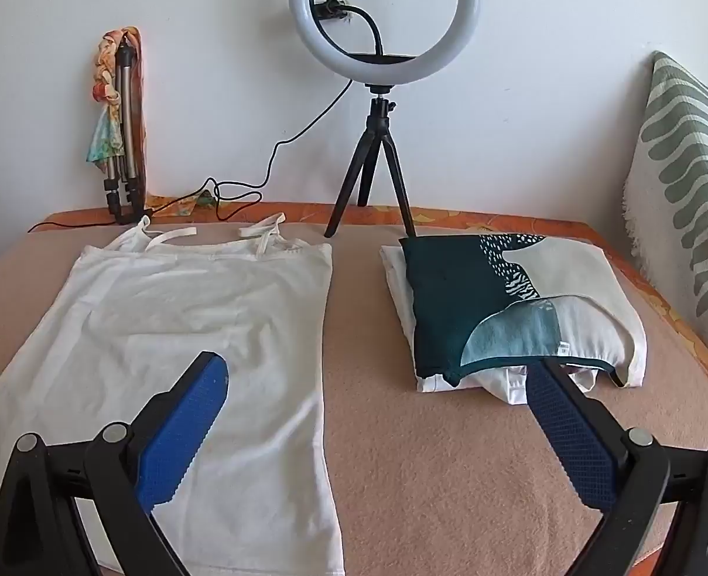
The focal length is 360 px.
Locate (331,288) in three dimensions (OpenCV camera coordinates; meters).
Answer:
(-0.026, 0.000, 0.418)

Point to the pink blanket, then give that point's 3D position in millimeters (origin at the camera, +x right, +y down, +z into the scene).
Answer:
(431, 471), at (55, 138, 239)

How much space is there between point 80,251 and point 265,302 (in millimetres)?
368

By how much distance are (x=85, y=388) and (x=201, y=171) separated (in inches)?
17.51

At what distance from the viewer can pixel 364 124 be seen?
1.794ft

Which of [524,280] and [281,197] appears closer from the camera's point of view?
[524,280]

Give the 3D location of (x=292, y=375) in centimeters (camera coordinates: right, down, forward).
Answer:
(-5.4, 7.7, 30.5)

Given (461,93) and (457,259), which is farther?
(461,93)

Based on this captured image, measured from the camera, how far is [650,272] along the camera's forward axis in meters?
0.495

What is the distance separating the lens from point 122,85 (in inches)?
16.89

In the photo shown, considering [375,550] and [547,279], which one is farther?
[547,279]

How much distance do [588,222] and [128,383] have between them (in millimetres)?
844

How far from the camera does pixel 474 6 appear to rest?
304mm

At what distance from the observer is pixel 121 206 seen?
570mm

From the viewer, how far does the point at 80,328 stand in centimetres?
31.7

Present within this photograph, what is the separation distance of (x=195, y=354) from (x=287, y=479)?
0.150 meters

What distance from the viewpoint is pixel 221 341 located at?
1.079 ft

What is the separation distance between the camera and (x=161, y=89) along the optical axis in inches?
19.17
